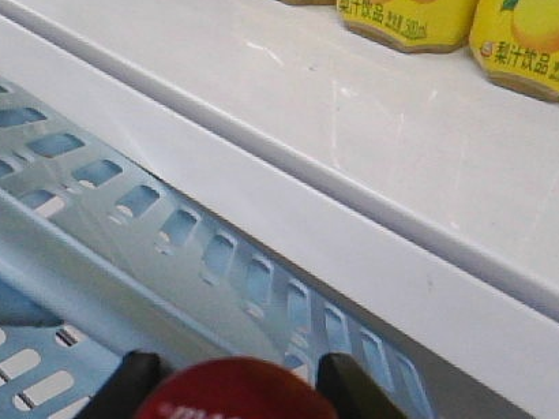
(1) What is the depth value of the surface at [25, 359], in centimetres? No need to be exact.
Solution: about 34 cm
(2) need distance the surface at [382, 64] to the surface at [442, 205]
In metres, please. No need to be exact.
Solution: about 0.09 m
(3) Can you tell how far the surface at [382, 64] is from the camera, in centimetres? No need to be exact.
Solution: about 28 cm
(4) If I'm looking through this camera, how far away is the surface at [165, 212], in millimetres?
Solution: about 245 mm
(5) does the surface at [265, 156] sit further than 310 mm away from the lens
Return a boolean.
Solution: false
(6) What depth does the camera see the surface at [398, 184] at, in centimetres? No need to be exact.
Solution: about 22 cm
